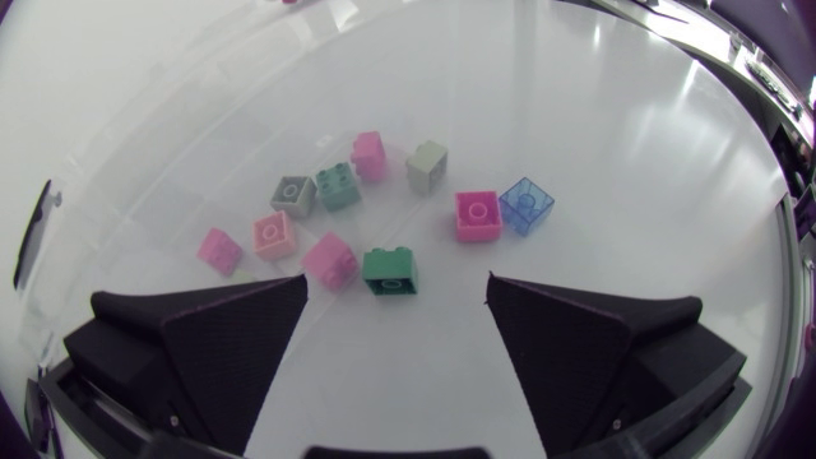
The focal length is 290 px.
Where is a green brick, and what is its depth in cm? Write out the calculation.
Location: (389, 267)
Edge pixels: (362, 272), (416, 270)
Apparent size = √((416 − 362)² + (272 − 270)²) = 54 px
Real size ≈ 3.3 cm
Depth = focal length × real size / apparent size = 290 × 3.3 / 54 = 17.7 cm
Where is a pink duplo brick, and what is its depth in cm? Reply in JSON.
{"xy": [219, 250], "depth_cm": 21.2}
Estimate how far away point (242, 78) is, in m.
0.437
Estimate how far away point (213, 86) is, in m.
0.400
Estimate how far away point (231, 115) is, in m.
0.422
